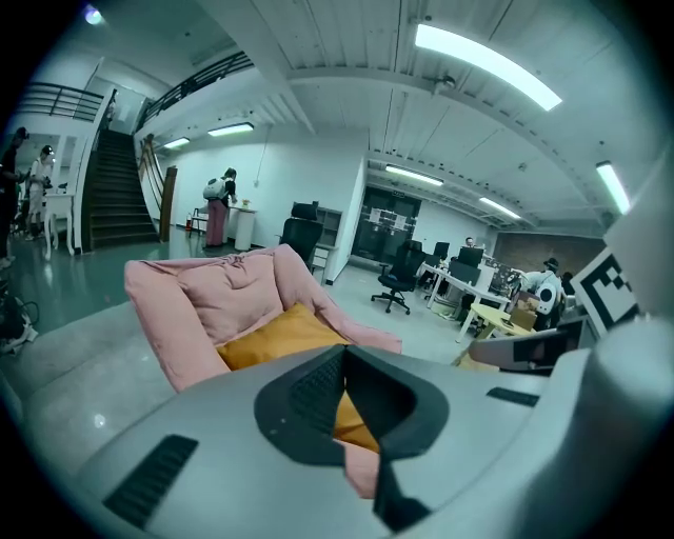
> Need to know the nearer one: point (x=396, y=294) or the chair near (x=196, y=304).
chair near (x=196, y=304)
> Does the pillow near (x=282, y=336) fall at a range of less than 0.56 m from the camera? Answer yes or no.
yes
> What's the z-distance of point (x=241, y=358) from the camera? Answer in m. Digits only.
0.299
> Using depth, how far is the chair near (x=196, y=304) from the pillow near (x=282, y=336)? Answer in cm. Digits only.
22.8
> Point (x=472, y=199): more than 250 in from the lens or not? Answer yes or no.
no
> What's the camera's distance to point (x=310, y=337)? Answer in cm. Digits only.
45.9
